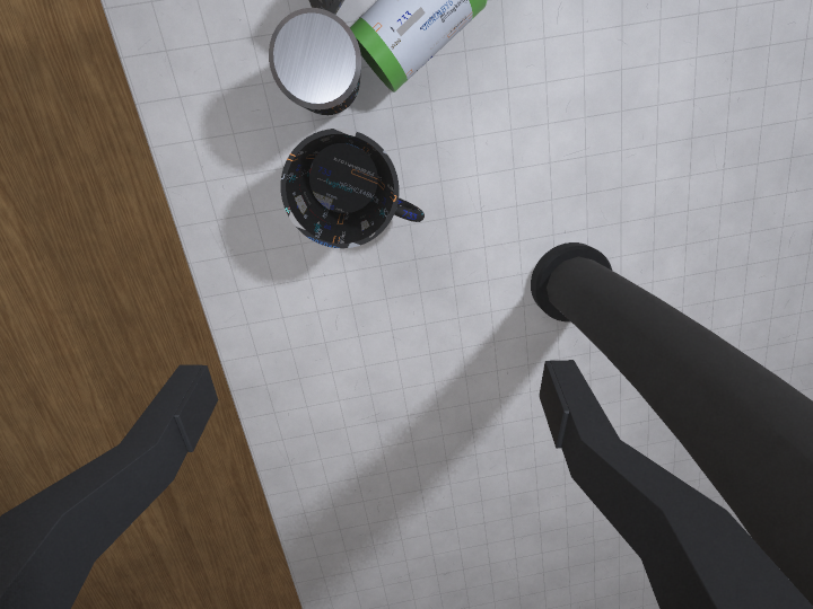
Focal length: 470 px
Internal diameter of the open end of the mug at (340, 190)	3.4 inches
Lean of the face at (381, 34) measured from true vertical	75 deg
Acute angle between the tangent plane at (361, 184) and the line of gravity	90 deg
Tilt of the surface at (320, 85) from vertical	90 deg
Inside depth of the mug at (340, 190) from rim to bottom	4.2 inches
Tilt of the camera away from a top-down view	21 deg
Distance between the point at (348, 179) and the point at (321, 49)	6.2 inches
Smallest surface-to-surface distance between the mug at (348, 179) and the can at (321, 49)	0.5 inches
